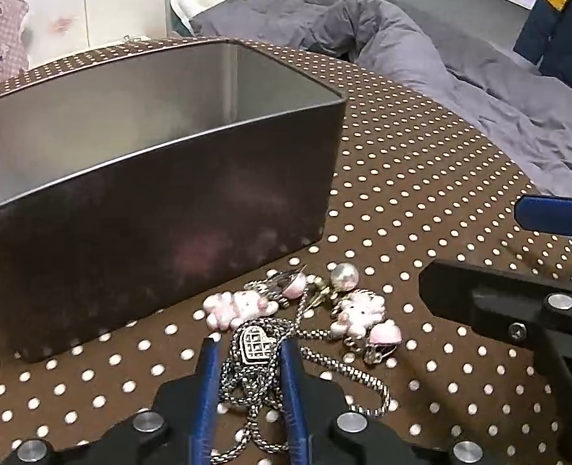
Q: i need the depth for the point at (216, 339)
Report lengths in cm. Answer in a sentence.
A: The distance between the camera and the point at (216, 339) comes out to 13.1 centimeters.
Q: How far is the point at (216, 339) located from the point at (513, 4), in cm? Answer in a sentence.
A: The point at (216, 339) and the point at (513, 4) are 179.6 centimeters apart.
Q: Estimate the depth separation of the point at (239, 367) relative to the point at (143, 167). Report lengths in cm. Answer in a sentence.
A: The point at (239, 367) is farther from the camera than the point at (143, 167) by 2.3 centimeters.
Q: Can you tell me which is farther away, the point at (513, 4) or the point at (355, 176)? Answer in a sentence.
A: Of the point at (513, 4) and the point at (355, 176), the one with the larger depth is the point at (513, 4).
